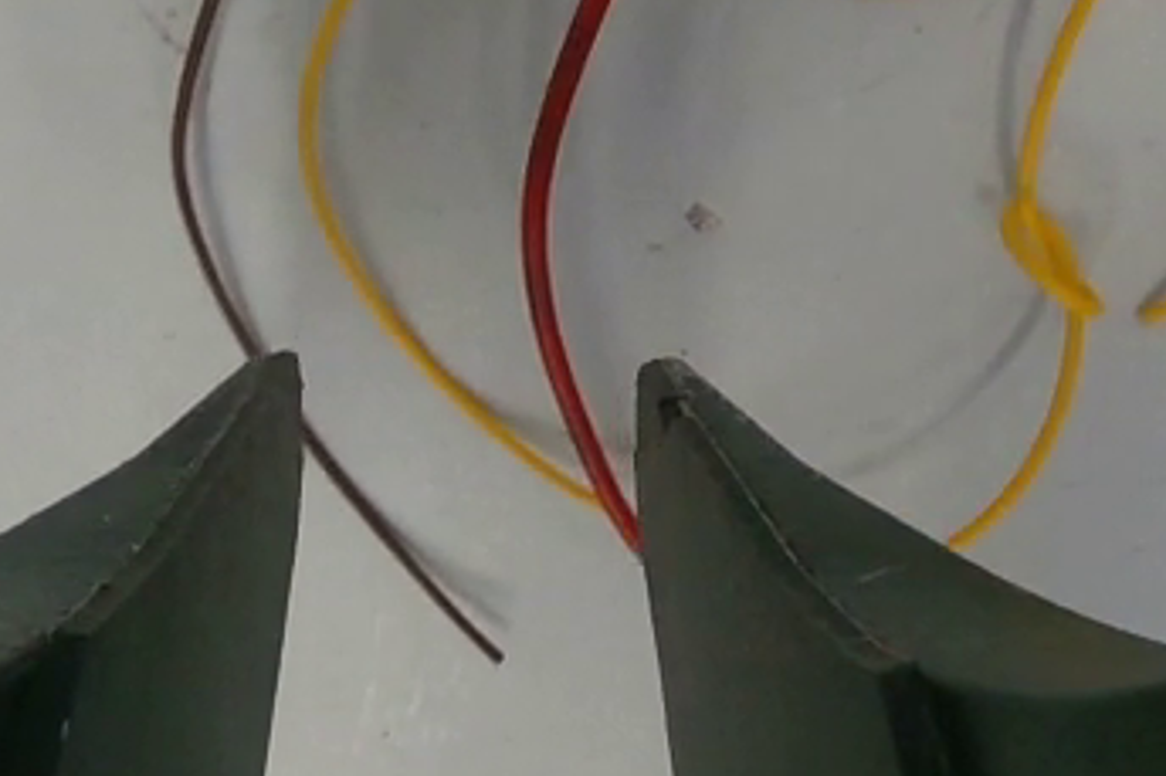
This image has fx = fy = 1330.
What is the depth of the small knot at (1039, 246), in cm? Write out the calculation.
Real span ≈ 1.7 cm
Opposite edges: (1003, 210), (1103, 310)
Span in pixels = √((1103 - 1003)² + (310 - 210)²) = 141 px
Depth = focal length × real span / span in pixels = 1330 × 1.7 / 141 = 16.0 cm
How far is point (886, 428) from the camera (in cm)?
17.4
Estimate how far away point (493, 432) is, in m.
0.18
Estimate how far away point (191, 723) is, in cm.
9.3
